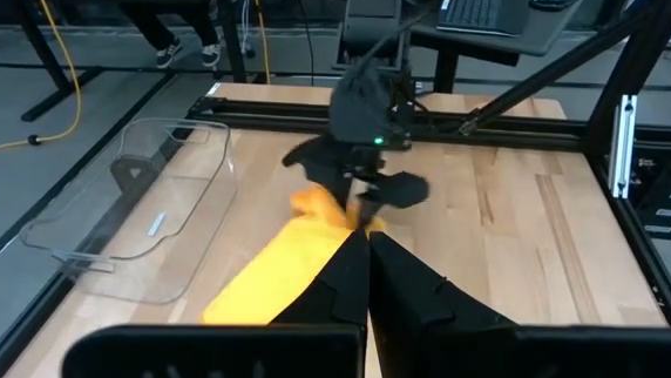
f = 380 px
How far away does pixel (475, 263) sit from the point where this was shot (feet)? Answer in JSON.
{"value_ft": 1.6}
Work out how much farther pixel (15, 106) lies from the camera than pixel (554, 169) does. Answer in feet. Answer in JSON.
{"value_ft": 6.6}
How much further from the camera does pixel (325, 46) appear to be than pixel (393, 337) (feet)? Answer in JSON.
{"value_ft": 9.8}
